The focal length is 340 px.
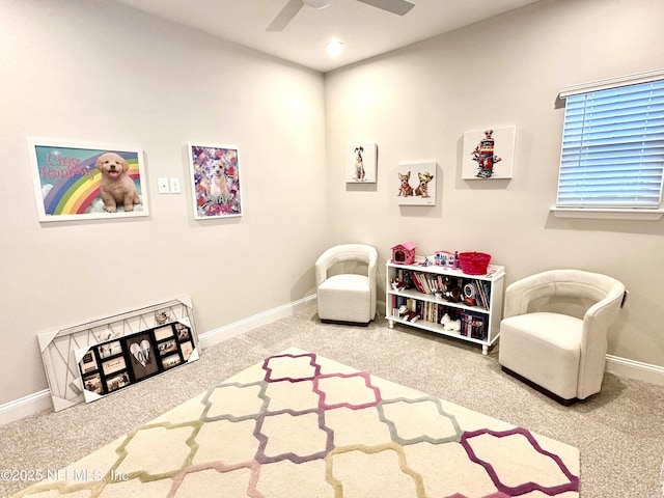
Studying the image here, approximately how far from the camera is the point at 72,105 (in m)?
2.19

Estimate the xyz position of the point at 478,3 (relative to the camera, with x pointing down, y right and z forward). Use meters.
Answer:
(-1.76, 1.05, 2.42)

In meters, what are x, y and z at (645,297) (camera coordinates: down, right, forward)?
(0.33, 2.12, 2.29)

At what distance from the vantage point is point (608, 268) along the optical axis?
239cm

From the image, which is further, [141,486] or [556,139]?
[556,139]

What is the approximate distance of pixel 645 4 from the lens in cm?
209

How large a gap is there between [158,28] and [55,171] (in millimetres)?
1282

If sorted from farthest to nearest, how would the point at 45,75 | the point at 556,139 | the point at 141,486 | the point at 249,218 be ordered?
the point at 249,218 > the point at 556,139 > the point at 45,75 > the point at 141,486

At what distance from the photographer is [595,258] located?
2.43 m

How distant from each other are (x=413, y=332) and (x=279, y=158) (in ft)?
7.17

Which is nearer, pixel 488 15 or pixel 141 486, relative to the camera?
pixel 141 486

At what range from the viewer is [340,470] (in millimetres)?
1639

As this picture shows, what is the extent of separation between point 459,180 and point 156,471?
2.96 m

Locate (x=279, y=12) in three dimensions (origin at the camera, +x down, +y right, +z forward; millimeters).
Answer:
(-1708, -379, 2449)

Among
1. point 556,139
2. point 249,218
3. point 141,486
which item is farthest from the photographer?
point 249,218

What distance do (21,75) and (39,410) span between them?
6.79ft

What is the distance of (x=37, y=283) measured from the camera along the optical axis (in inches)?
84.2

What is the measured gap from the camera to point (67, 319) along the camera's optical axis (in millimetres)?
2277

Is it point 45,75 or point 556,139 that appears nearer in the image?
point 45,75

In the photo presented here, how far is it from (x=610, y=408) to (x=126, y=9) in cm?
408

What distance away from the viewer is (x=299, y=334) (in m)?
3.22

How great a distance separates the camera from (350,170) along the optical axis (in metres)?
3.71

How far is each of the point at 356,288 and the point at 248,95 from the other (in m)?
2.06
